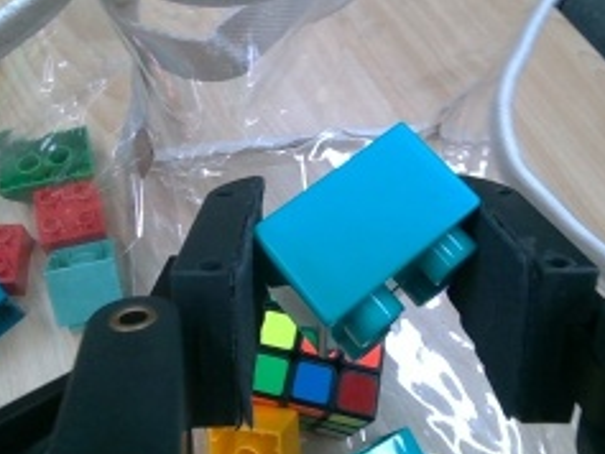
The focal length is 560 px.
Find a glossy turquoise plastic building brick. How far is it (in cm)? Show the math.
Position in the image: (363, 230)
Edge pixels: (285, 310), (450, 173)
Apparent size = √((450 - 285)² + (310 - 173)²) = 214 px
True size ≈ 3.5 cm
Distance from the camera = focal length × true size / apparent size = 560 × 3.5 / 214 = 9.2 cm
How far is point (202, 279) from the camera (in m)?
0.071
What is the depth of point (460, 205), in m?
0.089
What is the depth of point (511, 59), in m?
0.143
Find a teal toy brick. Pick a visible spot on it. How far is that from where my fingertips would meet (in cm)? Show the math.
Where the fingertips would meet: pixel (356, 213), depth ≈ 11.2 cm
Teal toy brick: pixel (82, 279), depth ≈ 25.9 cm
Forward = object depth - fingertip depth = 25.9 - 11.2 = 14.7 cm
Right of the fingertips ≈ -11.6 cm
Down from the fingertips ≈ 3.9 cm
Distance = √(forward² + right² + down²) = √(14.7² + (-11.6)² + 3.9²) = 19.1 cm
